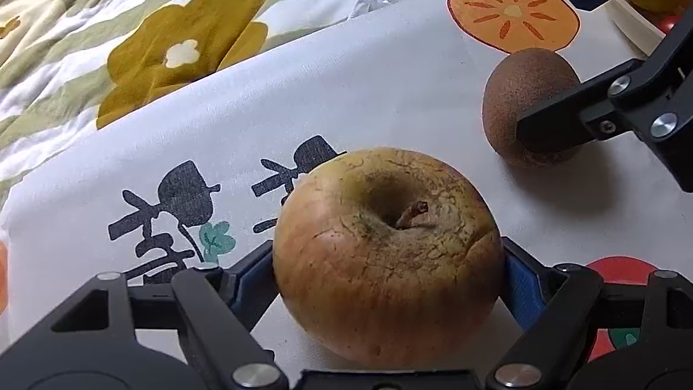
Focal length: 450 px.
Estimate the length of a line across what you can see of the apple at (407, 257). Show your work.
Physical size ~ 6.5 cm
Edges: (273, 257), (503, 257)
Apparent size = 503 - 273 = 230 px
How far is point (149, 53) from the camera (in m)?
0.552
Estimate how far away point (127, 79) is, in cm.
53.6
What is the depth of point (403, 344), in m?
0.108
